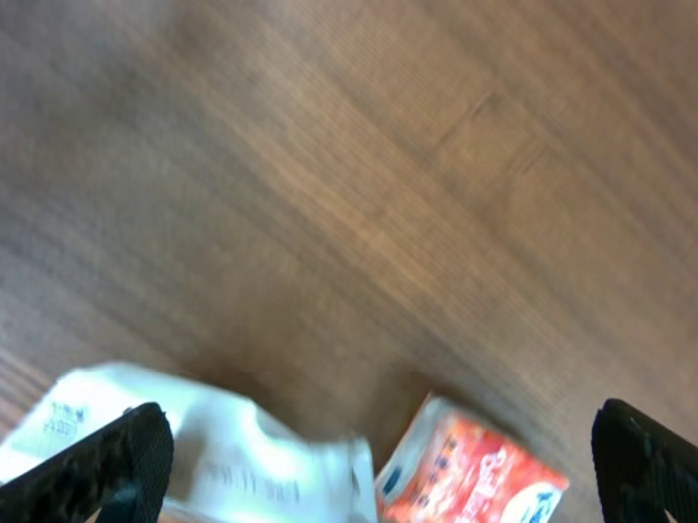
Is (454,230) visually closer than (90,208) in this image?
No

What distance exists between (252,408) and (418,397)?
0.076m

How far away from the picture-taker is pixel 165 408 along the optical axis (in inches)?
7.25

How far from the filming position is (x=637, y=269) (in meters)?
0.233

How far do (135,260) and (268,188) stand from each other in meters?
0.062

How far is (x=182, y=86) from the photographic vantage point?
0.650ft

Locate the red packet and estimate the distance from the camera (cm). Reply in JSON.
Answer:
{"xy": [474, 472], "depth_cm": 19.6}

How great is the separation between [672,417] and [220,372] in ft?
0.775

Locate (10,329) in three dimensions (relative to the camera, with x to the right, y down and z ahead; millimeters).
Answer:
(-134, 27, 197)

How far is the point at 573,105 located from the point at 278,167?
14.5 cm

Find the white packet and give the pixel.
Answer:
(195,443)

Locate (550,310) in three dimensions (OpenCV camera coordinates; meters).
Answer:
(0.100, 0.024, 0.227)

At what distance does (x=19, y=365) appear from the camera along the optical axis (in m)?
0.198

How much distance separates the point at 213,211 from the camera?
20.3cm

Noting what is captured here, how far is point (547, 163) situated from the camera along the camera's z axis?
222mm

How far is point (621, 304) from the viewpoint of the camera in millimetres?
233

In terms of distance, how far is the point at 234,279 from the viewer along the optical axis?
206mm

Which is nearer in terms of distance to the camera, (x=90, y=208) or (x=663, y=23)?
(x=90, y=208)
